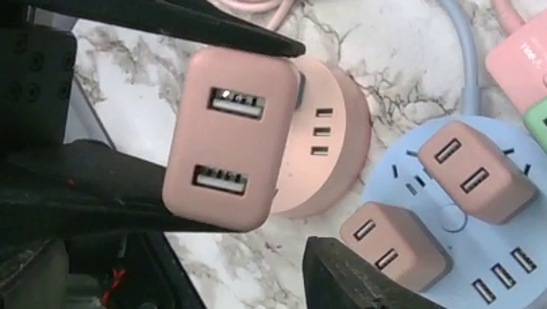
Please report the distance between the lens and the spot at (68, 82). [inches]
The camera sees the spot at (68, 82) at a depth of 7.5 in.

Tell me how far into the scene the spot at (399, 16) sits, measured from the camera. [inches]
Along the camera's viewing axis, the spot at (399, 16) is 15.0 in out.

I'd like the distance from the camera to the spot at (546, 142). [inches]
Measured from the camera, the spot at (546, 142) is 9.6 in away.

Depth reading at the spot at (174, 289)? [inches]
The spot at (174, 289) lies at roughly 18.0 in from the camera.

